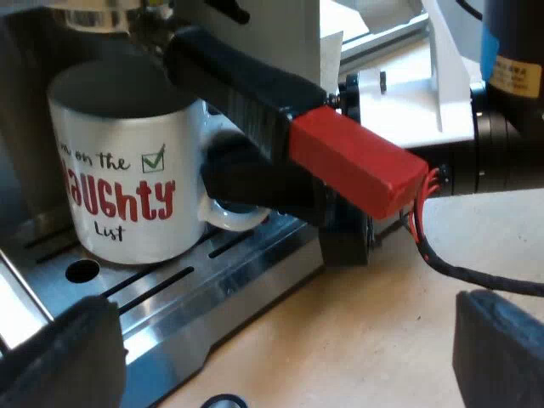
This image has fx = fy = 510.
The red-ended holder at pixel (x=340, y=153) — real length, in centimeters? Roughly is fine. 5 cm
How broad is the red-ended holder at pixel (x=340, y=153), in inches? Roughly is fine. 1 in
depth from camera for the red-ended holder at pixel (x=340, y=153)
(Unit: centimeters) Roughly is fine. 17 cm
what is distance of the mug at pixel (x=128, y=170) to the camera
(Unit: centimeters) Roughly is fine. 26 cm
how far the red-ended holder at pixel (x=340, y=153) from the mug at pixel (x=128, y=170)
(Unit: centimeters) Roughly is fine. 14 cm
